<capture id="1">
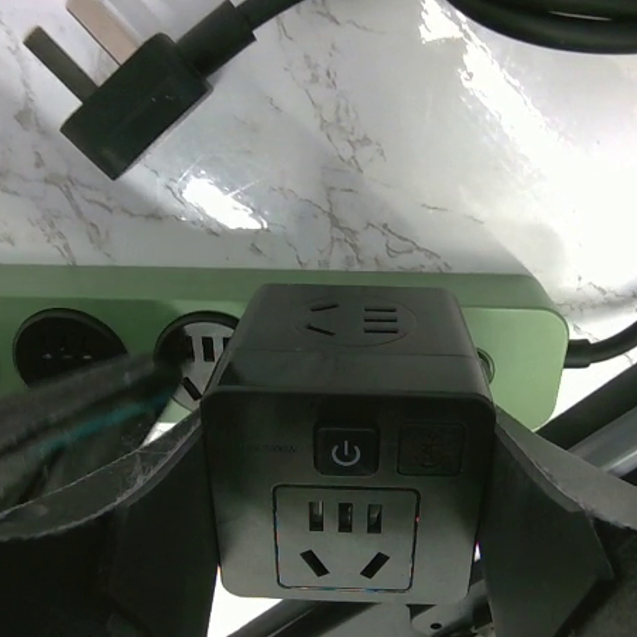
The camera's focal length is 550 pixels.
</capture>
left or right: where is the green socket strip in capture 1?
Right.
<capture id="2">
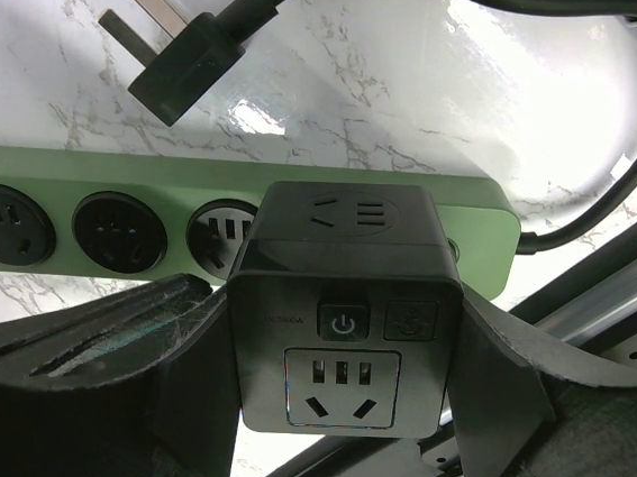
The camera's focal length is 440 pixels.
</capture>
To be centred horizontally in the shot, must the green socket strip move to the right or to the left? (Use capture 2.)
Left.
